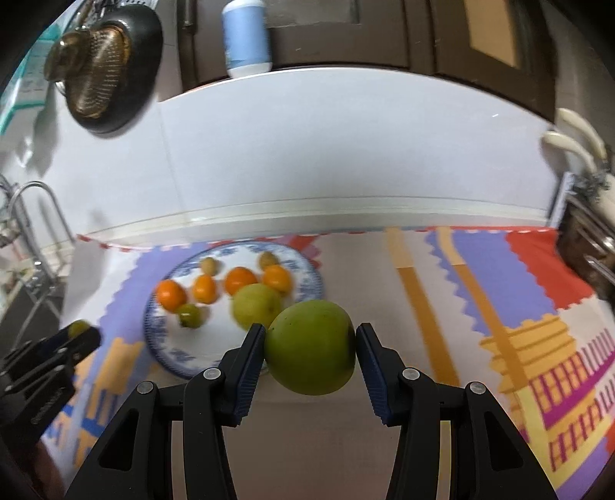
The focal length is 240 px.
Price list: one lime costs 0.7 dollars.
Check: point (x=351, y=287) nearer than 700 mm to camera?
yes
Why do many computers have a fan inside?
The fan moves air through the computer to keep its parts from overheating.
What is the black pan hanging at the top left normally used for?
Frying or cooking food
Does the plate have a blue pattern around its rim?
Yes, it does
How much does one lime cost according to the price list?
0.7 dollars
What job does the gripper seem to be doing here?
It seems to be moving a round green fruit to or from a plate.
